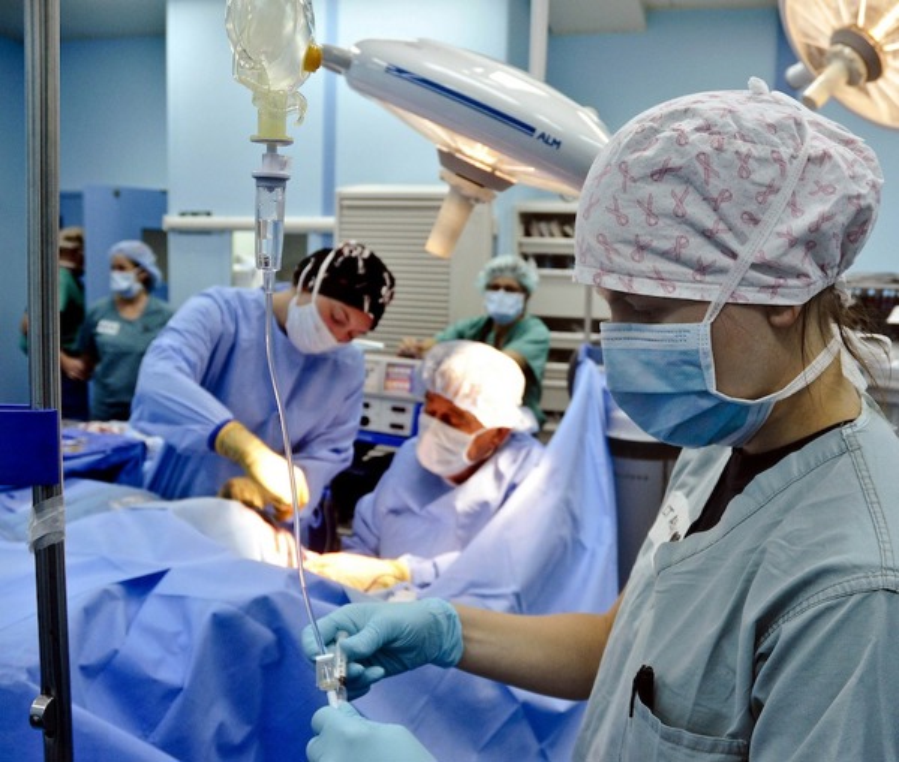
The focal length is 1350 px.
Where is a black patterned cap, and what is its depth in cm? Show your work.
Pixel: (349, 277)
Edges: (301, 261), (393, 294)
Size in pixels = sqrt((393 - 301)^2 + (294 - 261)^2) = 98 px
True size: about 18.8 cm
Distance from the camera = focal length * true size / size in pixels = 1350 * 18.8 / 98 = 259.0 cm
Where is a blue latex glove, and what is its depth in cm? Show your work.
Pixel: (390, 638)
Edges: (303, 648), (460, 631)
Size in pixels = sqrt((460 - 303)^2 + (648 - 631)^2) = 158 px
True size: about 16.8 cm
Distance from the camera = focal length * true size / size in pixels = 1350 * 16.8 / 158 = 143.5 cm
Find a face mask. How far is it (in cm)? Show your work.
Pixel: (686, 383)
Edges: (603, 360), (803, 386)
Size in pixels = sqrt((803 - 603)^2 + (386 - 360)^2) = 202 px
True size: about 18.5 cm
Distance from the camera = focal length * true size / size in pixels = 1350 * 18.5 / 202 = 123.6 cm
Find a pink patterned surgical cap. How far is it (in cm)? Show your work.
Pixel: (725, 199)
Edges: (579, 220), (881, 181)
Size in pixels = sqrt((881 - 579)^2 + (220 - 181)^2) = 305 px
True size: about 26.5 cm
Distance from the camera = focal length * true size / size in pixels = 1350 * 26.5 / 305 = 117.3 cm
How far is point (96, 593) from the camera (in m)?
1.65
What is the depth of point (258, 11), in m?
1.11
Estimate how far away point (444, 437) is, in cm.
274.9
